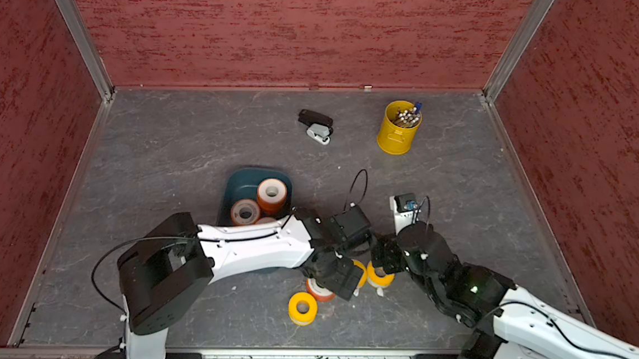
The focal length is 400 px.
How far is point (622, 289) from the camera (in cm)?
79.6
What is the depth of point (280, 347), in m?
0.79
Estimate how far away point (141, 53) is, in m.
1.17
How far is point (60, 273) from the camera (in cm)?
88.2
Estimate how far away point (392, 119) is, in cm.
100.8
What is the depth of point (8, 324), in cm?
84.6
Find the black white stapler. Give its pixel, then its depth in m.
(320, 129), 1.093 m
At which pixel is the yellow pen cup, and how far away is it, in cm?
(401, 119), 94.4 cm
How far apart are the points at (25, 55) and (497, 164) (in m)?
1.18
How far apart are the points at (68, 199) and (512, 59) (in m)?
1.28
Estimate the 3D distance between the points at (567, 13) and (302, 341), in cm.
95.3
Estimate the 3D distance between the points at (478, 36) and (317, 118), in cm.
50.2
